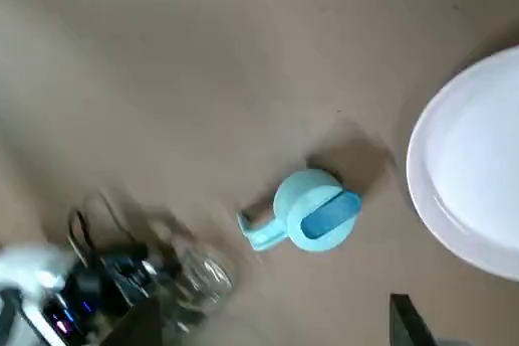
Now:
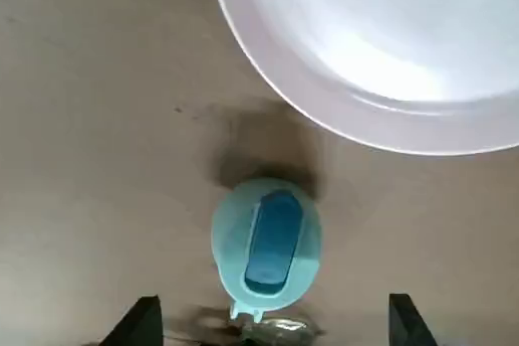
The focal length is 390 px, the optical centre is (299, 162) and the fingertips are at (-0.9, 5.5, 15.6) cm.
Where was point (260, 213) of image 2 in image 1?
[340, 194]
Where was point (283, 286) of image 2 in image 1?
[317, 238]
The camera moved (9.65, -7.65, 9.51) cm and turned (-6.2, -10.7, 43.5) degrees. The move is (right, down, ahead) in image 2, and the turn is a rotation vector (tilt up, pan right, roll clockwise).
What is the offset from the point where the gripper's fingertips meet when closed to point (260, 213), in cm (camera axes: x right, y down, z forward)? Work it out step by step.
Match in image 1: (340, 194)
Lens distortion: small
With the camera's turn undone = (340, 194) rotated by (6.2, 10.7, -43.5) degrees = (405, 90)
Parallax in x = 405 - 260 = 145 px
Pixels from centre = 405 - 299 = 106 px
Depth = (focal length × move right - pixels from centre × move ahead) / parallax = (390 × 9.65 - 106 × 9.51) / 145 = (3763.5 - 1008.06) / 145 = 2755.44 / 145 = 19.0 cm
Right of the camera = (x - centre x) × depth / focal length = (260 - 299) × 19.0 / 390 = -1.9 cm
Down from the camera = (y - centre y) × depth / focal length = (213 - 162) × 19.0 / 390 = 2.5 cm
Offset = (right, down, depth) - fingertips = (-1.9, 2.5, 19.0) - (-0.9, 5.5, 15.6) = (-1.0, -3.0, 3.4) cm
Would the fingertips close on that exact spot? no
